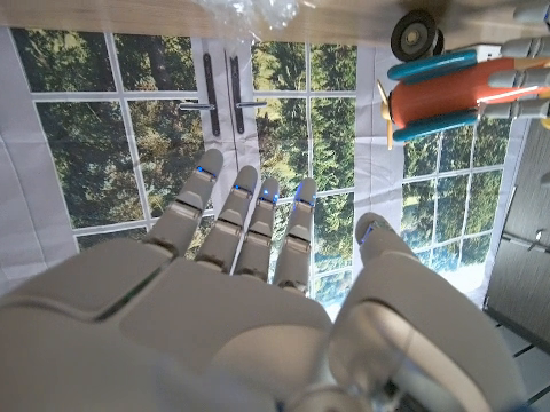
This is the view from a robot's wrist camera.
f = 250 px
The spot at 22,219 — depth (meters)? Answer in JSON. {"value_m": 0.430}
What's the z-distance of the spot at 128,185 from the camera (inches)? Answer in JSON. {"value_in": 18.2}
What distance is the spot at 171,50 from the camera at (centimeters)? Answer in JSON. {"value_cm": 43.3}
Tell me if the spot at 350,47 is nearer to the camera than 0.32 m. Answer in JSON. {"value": false}
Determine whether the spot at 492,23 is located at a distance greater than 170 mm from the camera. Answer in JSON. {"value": true}
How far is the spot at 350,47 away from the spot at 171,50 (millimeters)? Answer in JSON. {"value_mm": 342}
